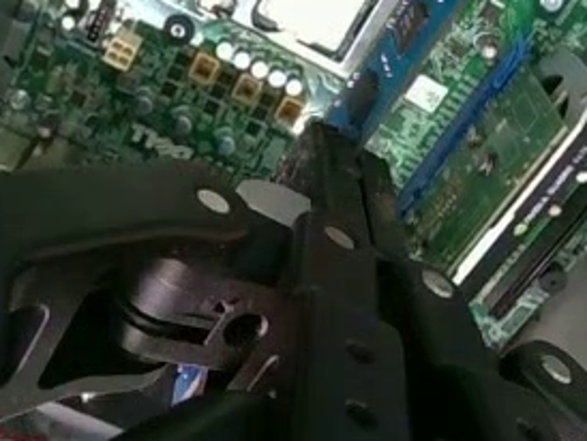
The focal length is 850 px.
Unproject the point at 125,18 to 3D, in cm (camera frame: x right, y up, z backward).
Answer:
(-6.3, 7.6, -31.8)

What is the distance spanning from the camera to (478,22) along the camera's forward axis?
31.6 cm

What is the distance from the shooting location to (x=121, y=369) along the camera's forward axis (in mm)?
108

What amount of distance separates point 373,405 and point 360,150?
0.08 metres

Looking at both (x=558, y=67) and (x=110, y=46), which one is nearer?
(x=558, y=67)

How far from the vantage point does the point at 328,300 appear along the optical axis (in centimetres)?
10.0

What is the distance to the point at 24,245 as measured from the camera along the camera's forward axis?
88mm

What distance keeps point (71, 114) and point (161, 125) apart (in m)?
0.04

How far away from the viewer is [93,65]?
12.92 inches

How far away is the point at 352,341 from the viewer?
0.10 metres

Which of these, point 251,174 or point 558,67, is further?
point 251,174

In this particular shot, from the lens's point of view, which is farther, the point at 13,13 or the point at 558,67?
the point at 13,13

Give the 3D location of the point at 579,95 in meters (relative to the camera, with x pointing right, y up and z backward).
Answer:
(0.089, 0.039, -0.267)

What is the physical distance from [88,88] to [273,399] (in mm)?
266

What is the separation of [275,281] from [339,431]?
4.1cm

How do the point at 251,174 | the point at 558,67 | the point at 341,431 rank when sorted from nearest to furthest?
the point at 341,431, the point at 558,67, the point at 251,174

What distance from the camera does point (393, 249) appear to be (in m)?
0.14

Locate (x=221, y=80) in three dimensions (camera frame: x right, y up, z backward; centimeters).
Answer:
(-2.8, 5.4, -33.0)

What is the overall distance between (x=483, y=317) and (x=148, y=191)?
298 mm

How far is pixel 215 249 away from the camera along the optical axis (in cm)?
11.0

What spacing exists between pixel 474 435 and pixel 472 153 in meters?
0.23

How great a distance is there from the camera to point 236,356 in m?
0.11

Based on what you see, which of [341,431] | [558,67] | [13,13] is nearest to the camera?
[341,431]
